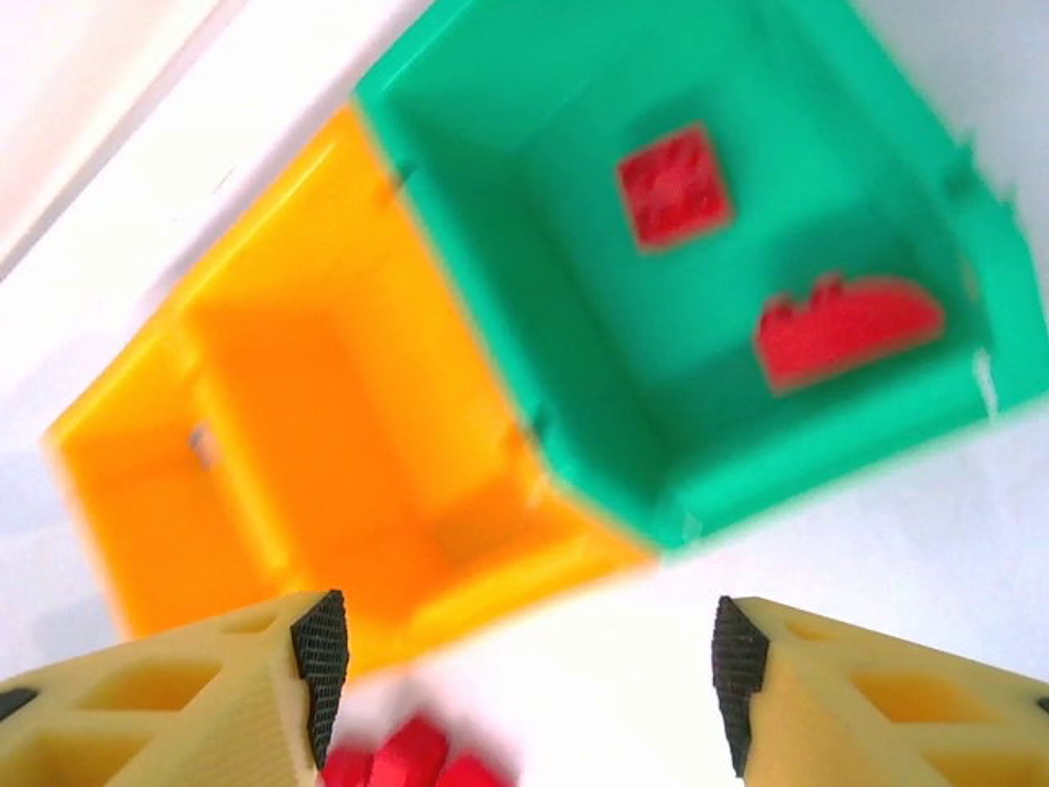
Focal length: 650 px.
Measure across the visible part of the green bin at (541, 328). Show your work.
Physical size ≈ 11.9 cm
Edge pixels: (477, 325), (924, 105)
Size in the image = √((924 - 477)² + (325 - 105)²) = 498 px
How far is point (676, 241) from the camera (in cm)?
23.5
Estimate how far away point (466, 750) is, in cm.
31.0
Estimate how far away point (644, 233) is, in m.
0.232
